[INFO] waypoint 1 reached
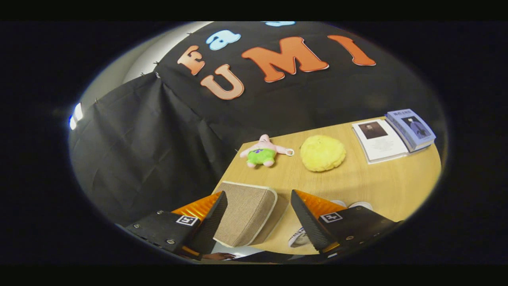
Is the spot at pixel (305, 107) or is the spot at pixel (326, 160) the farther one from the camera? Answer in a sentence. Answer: The spot at pixel (305, 107) is farther.
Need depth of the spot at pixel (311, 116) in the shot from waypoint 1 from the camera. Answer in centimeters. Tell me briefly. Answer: Maybe 71.0 cm.
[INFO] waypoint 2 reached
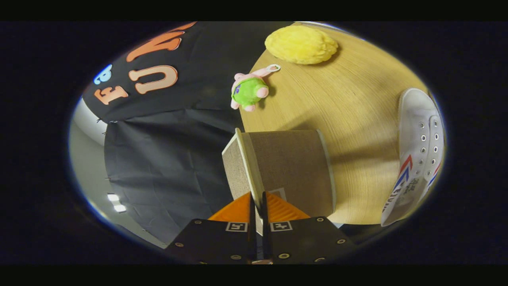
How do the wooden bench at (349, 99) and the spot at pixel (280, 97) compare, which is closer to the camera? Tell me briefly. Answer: The wooden bench at (349, 99).
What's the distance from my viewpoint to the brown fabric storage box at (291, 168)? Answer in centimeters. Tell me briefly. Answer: Approximately 17.7 cm.
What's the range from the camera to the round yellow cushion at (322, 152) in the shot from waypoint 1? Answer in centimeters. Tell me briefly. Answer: Estimated at 38.0 cm.
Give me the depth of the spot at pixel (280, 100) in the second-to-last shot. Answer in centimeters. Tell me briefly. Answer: Estimated at 68.6 cm.
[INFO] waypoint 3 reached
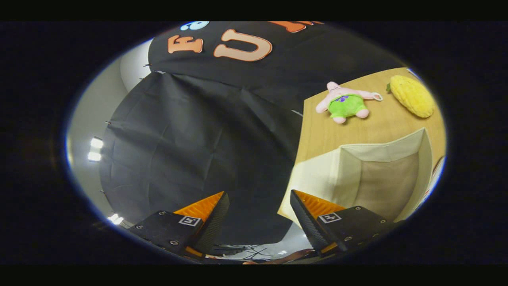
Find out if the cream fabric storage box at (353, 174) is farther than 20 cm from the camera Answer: yes
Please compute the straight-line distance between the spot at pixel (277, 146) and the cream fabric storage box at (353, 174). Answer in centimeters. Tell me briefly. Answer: Somewhere around 91.7 cm.
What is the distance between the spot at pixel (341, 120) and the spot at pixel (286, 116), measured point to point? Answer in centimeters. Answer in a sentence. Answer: They're about 74.9 cm apart.
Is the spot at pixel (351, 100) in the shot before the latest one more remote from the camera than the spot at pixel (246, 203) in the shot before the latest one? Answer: yes
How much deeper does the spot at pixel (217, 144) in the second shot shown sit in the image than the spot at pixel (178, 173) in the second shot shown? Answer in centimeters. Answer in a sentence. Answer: It's 23.8 cm farther away.
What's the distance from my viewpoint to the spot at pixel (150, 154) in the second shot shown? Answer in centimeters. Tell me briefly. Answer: Approximately 75.4 cm.
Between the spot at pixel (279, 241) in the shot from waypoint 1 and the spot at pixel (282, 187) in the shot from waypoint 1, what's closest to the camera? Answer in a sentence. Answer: The spot at pixel (279, 241) in the shot from waypoint 1 is nearer.
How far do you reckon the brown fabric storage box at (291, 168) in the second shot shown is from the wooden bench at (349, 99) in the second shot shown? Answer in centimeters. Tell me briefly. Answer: Around 17.7 cm.
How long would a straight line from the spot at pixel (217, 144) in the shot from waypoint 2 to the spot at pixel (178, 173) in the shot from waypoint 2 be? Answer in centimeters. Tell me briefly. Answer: Roughly 43.7 cm.
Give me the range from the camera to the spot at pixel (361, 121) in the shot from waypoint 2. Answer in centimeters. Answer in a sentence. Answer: It's about 16.3 cm away.
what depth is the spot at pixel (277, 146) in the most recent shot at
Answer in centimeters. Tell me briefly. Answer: 115.4 cm, roughly.
